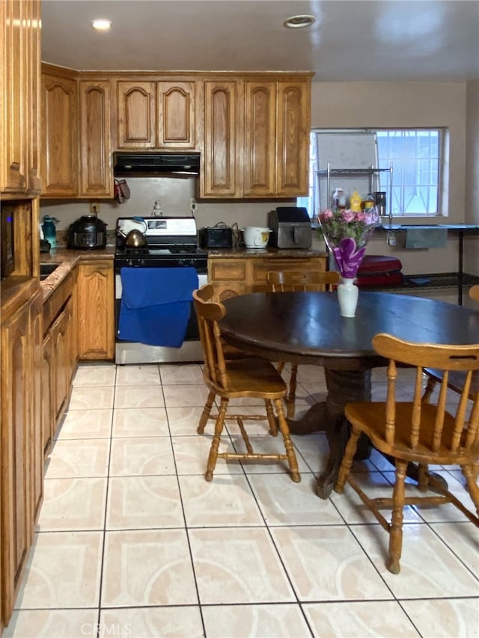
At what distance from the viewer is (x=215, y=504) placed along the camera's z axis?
2590 millimetres

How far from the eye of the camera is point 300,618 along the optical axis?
189cm

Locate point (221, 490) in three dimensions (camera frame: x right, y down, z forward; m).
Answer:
(-0.08, 0.74, 2.71)

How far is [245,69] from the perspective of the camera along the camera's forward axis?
469cm

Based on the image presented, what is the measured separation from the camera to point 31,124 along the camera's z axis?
81.5 inches

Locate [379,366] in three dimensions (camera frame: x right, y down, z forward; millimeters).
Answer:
(524, 177, 2371)

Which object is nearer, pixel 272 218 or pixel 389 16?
pixel 389 16

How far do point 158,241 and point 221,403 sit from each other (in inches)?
94.7

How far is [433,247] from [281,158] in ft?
4.93

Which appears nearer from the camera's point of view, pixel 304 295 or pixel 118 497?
pixel 118 497

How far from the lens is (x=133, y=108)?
15.6 ft

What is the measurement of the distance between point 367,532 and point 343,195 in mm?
3486

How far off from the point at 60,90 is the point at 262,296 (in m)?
2.44

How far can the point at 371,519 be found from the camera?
2479mm

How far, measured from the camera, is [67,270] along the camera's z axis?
365cm

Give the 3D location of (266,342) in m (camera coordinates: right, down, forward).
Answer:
(0.11, 0.09, 2.43)

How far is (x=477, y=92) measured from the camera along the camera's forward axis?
17.2 ft

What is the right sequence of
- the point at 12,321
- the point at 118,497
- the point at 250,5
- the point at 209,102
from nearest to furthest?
the point at 12,321 < the point at 118,497 < the point at 250,5 < the point at 209,102

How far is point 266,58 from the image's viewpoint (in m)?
4.37

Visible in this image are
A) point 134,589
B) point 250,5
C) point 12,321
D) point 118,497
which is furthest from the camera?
point 250,5

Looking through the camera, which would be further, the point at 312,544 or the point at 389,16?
the point at 389,16

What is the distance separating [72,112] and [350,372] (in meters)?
3.11

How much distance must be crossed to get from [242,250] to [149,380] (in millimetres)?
1300
